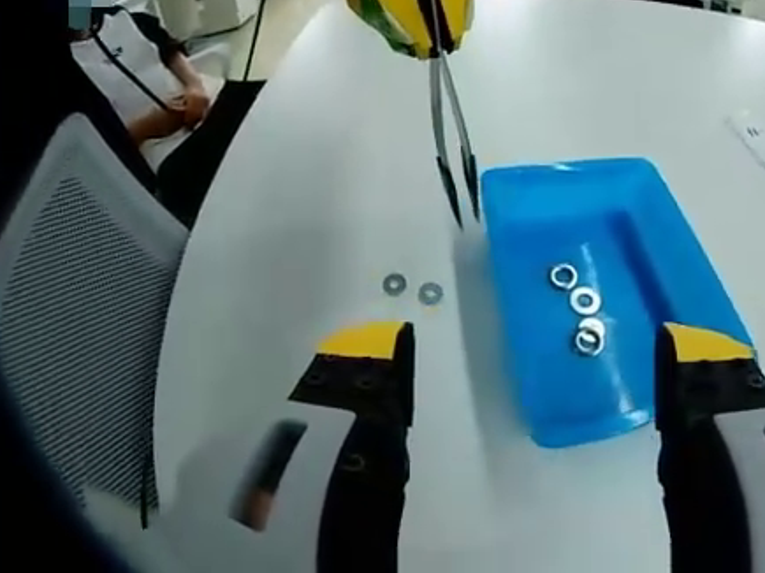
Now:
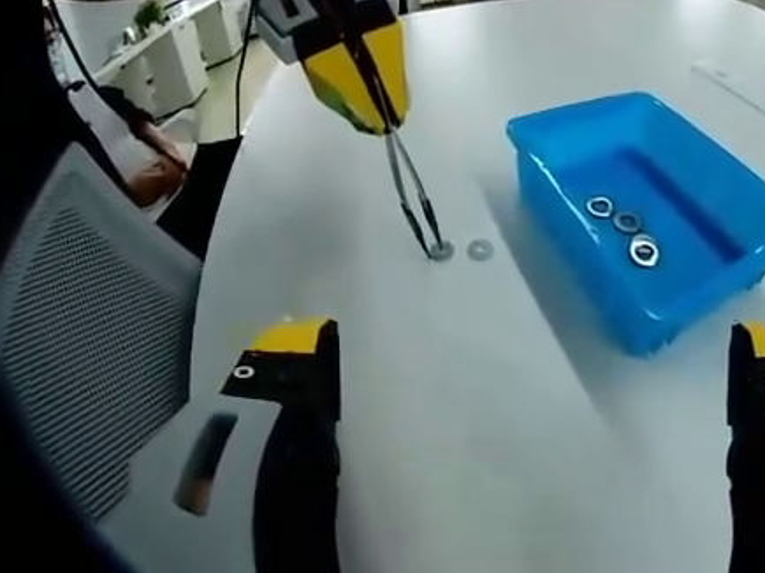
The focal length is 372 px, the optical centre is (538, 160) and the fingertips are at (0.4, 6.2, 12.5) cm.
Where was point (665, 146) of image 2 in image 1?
[652, 223]
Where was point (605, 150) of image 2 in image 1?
[590, 212]
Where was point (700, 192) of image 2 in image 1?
[669, 285]
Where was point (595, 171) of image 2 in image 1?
[570, 235]
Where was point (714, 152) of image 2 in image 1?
[692, 248]
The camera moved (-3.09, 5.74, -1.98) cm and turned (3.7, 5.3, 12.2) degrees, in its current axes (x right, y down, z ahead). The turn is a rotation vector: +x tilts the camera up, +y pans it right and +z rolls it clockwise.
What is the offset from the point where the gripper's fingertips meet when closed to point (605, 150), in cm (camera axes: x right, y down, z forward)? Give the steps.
Match in image 1: (590, 212)
Lens distortion: small
Without the rotation = (590, 212) rotated by (-3.7, -5.3, -12.2) degrees = (568, 227)
Parallax in y = 227 - 150 = 77 px
Pixels from centre = 227 - 160 = 67 px
Depth = (focal length × move down - pixels from centre × move ahead) / parallax = (372 × 5.74 - 67 × (-1.98)) / 77 = (2135.28 - (-132.66)) / 77 = 2267.94 / 77 = 29.5 cm
Right of the camera = (x - centre x) × depth / focal length = (605 - 538) × 29.5 / 372 = 5.3 cm
Down from the camera = (y - centre y) × depth / focal length = (150 - 160) × 29.5 / 372 = -0.8 cm
Offset = (right, down, depth) - fingertips = (5.3, -0.8, 29.5) - (0.4, 6.2, 12.5) = (4.9, -7.0, 17.0) cm
Between the fingers? no
